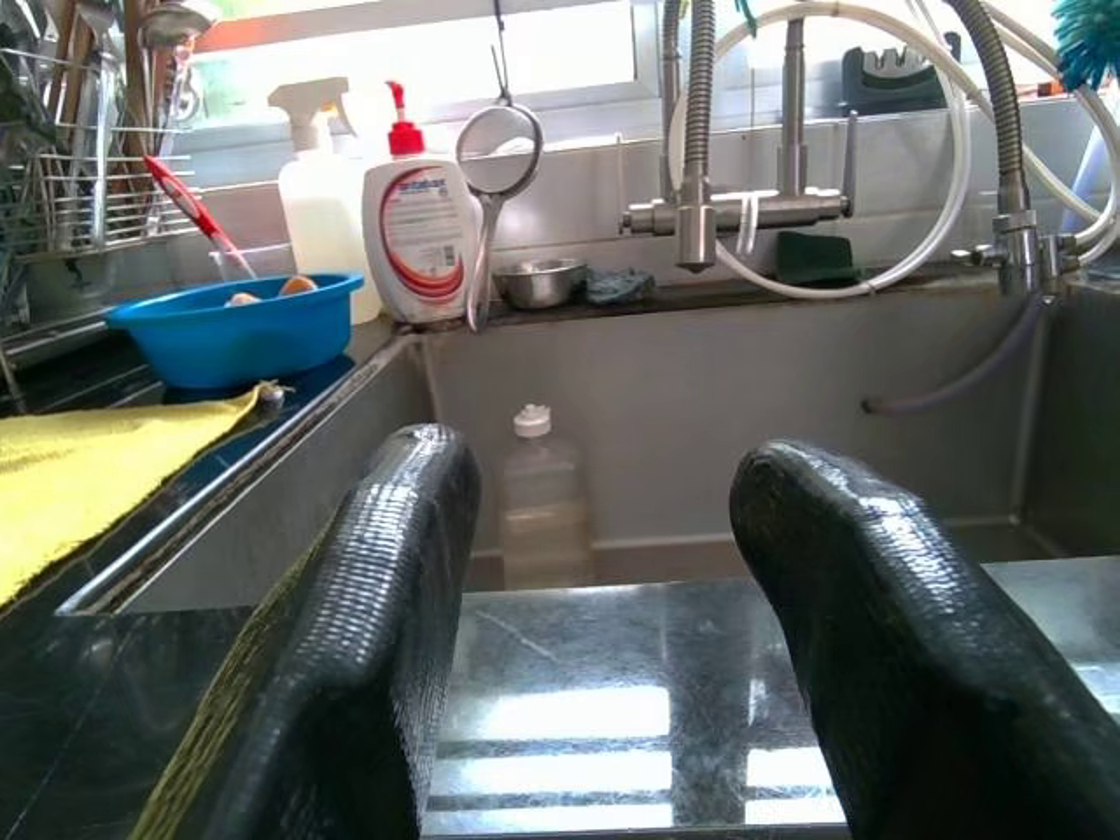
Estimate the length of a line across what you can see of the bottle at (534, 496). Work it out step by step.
Physical span ≈ 6.6 cm
Endpoints: (501, 499), (583, 493)
Apparent span = √((583 − 501)² + (499 − 493)²) = 82 px
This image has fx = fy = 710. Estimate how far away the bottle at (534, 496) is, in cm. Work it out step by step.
Distance from the camera = focal length × physical span ÷ apparent span = 710 × 6.6 ÷ 82 = 57.1 cm
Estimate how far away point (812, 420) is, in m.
0.593
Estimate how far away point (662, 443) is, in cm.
60.7
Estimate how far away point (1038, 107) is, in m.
0.559
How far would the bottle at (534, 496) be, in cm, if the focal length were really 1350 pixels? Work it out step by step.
Distance from the camera = focal length × physical span ÷ apparent span = 1350 × 6.6 ÷ 82 = 108.7 cm
